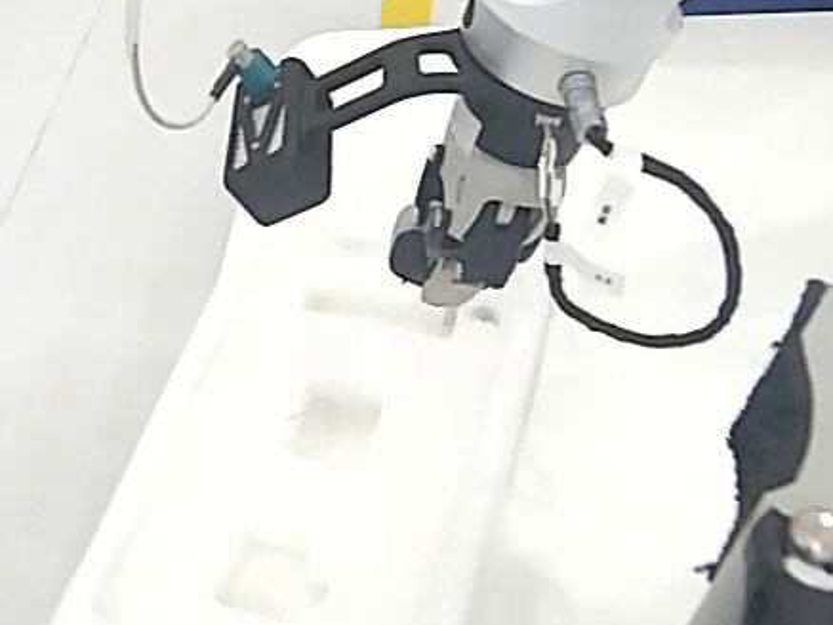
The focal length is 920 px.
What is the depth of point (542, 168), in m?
0.36
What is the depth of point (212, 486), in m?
0.50
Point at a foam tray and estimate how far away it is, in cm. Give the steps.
Pixel: (307, 515)
Endpoints: (182, 358), (510, 481)
Size in pixels = √((510 - 182)² + (481 - 358)²) = 350 px
True size ≈ 20.3 cm
Depth = focal length · true size / size in pixels = 920 · 20.3 / 350 = 53.4 cm
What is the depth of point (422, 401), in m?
0.52
